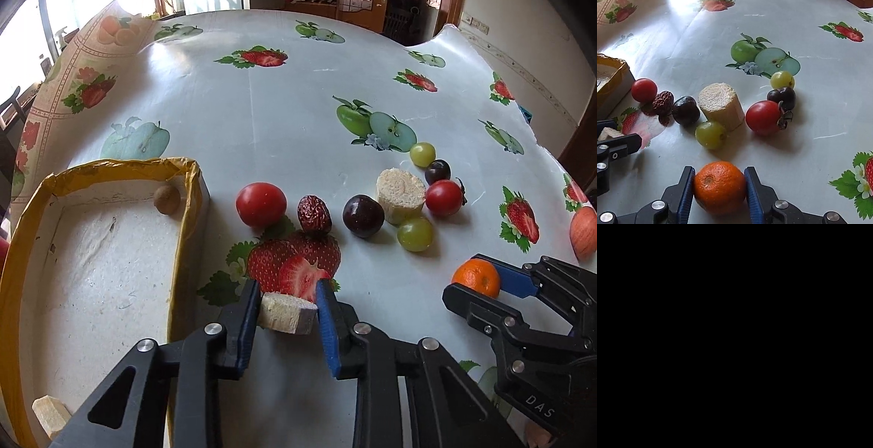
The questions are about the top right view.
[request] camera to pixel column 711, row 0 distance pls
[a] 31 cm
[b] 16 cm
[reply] a
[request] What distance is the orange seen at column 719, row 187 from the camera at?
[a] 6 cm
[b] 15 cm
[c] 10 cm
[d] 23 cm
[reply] c
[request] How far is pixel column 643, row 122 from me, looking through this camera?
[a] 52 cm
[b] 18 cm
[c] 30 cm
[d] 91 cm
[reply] b
